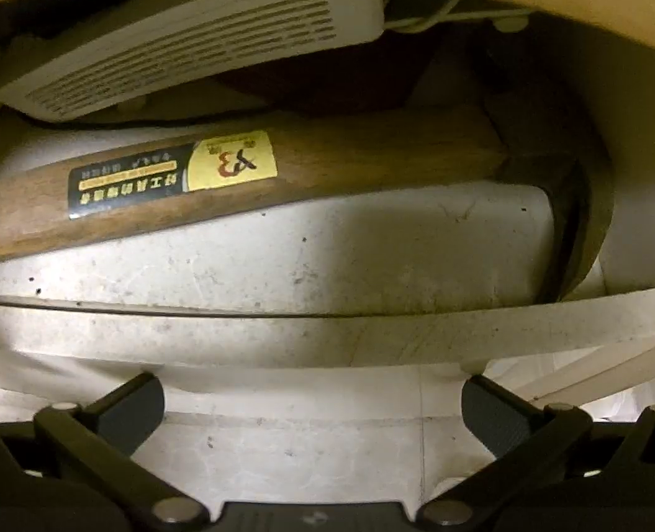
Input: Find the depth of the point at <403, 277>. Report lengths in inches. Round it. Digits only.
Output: 6
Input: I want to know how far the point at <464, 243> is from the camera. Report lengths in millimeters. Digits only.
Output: 150
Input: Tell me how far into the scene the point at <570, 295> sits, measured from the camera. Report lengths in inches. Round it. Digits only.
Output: 6
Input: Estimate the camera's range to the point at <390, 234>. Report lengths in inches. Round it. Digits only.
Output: 6
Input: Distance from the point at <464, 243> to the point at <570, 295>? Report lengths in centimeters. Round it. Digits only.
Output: 5
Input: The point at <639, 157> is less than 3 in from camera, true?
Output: nope
